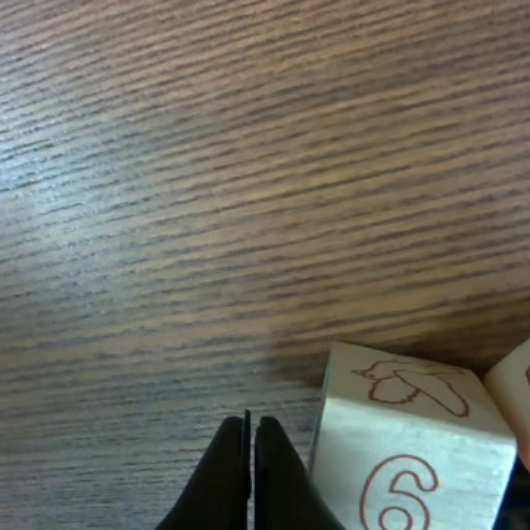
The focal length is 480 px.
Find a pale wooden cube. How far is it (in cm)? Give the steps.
Position in the image: (414, 439)
Edges: (315, 429), (511, 467)
Size in the image = √((511 − 315)² + (467 − 429)²) = 200 px
Actual size ≈ 3.0 cm
Distance from the camera = focal length × actual size / size in the image = 480 × 3.0 / 200 = 7.2 cm
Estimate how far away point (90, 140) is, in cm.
11.0
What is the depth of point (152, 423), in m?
0.120
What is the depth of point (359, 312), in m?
0.104
